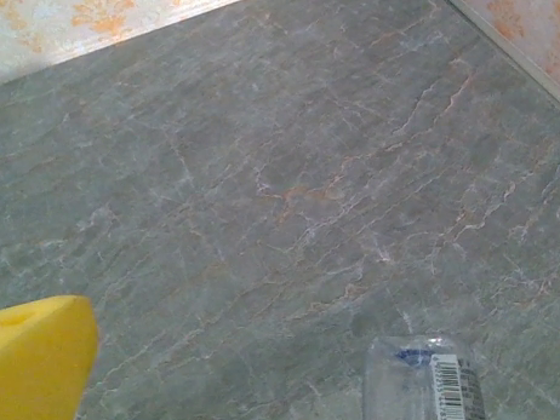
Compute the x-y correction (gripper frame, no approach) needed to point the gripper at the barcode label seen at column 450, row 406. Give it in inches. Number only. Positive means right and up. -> (2.2, -5.4)
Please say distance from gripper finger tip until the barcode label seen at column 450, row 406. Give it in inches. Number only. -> 6.6
